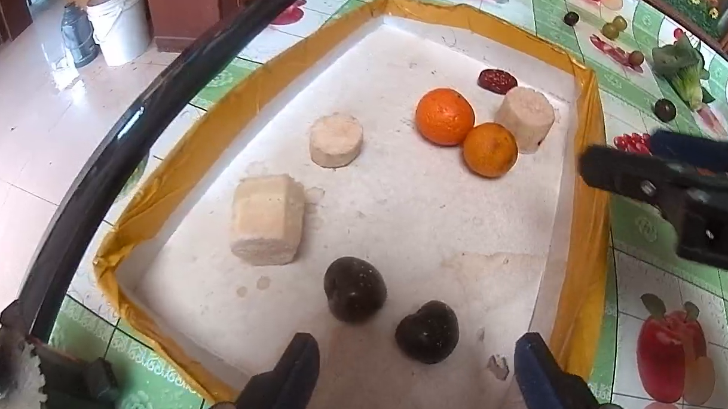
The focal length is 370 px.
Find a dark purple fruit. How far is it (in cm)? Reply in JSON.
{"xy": [428, 334], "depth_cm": 14.0}
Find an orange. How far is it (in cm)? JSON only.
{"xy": [442, 116], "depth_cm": 20.0}
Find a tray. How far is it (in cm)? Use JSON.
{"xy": [511, 250], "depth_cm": 19.3}
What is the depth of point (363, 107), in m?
0.223
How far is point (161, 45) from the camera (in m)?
1.218
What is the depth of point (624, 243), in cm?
22.0
